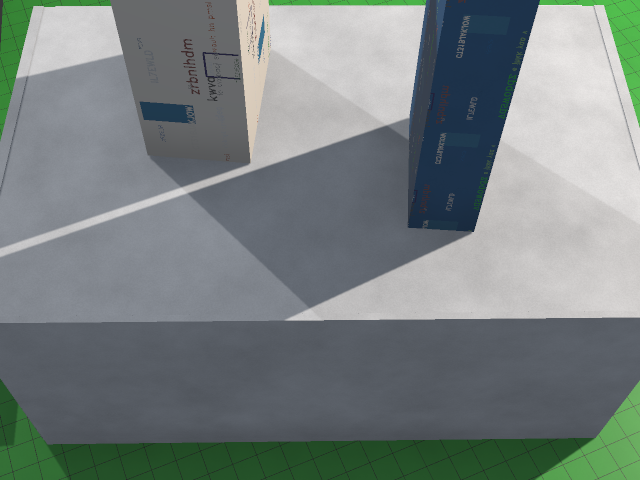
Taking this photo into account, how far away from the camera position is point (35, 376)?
50.4 cm

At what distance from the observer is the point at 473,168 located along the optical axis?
1.435 feet

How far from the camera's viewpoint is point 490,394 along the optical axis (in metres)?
0.537

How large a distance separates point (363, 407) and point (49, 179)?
23.9 cm

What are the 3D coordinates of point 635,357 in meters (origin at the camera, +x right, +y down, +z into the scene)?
(0.182, 0.068, 0.496)

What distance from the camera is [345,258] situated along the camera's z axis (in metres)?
0.474

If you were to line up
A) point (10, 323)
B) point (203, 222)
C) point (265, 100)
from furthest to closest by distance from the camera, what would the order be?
point (265, 100) → point (203, 222) → point (10, 323)

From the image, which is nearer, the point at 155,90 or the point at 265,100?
the point at 155,90

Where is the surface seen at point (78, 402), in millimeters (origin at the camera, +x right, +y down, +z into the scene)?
(-151, 101, 537)

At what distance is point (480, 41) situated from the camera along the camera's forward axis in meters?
0.367

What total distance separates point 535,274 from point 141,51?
0.240 meters

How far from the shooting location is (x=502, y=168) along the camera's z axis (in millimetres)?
511

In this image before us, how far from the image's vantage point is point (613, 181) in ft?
1.661

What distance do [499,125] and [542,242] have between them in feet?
0.326

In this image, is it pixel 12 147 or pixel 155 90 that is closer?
pixel 155 90

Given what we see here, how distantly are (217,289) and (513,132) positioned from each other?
0.206 metres

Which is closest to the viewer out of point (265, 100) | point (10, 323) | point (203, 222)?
point (10, 323)

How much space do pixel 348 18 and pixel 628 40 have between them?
1.216 feet

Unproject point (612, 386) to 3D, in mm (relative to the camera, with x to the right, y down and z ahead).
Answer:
(180, 90, 530)

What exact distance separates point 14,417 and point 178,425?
0.414 feet

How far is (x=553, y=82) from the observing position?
0.550m

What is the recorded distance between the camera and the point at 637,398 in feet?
2.034
